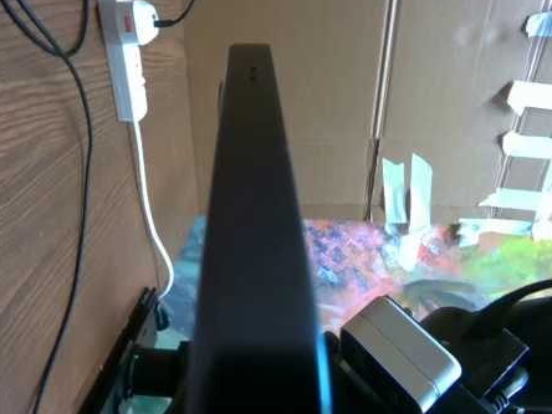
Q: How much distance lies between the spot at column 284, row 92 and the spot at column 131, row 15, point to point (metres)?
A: Around 0.475 m, point to point.
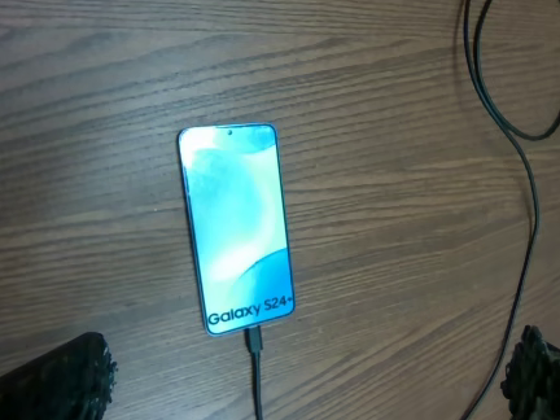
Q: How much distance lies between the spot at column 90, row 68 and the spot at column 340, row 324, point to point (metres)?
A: Around 0.285 m, point to point.
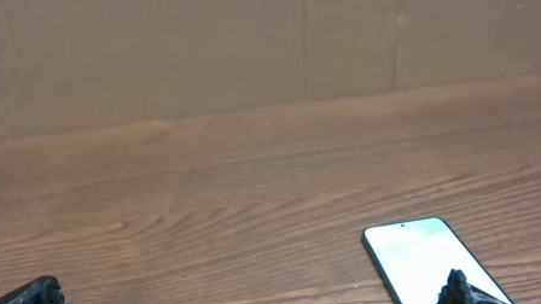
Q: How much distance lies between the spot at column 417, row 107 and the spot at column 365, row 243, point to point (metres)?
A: Around 0.311 m, point to point.
